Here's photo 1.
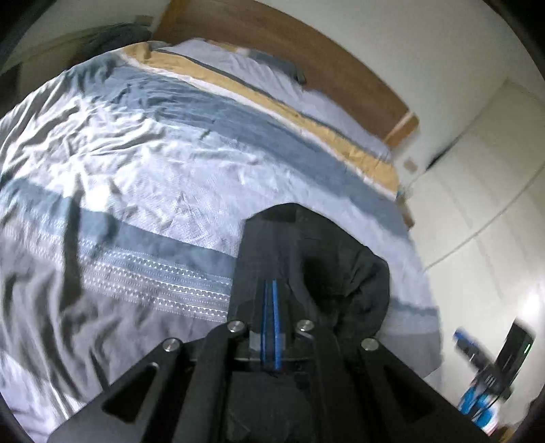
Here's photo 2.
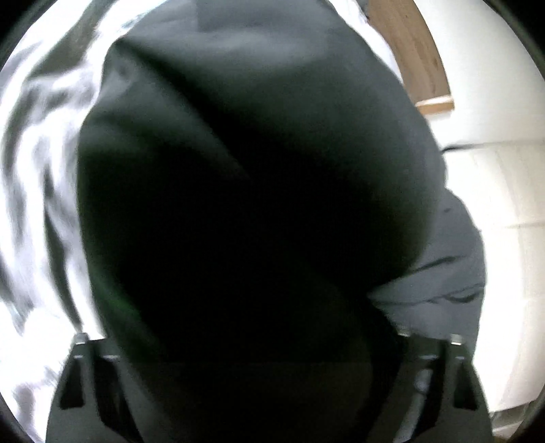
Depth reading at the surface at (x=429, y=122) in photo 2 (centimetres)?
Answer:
114.2 cm
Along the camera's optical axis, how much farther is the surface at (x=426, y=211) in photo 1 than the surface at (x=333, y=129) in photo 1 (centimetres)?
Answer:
45.0 cm
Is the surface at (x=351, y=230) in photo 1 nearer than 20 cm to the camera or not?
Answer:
no
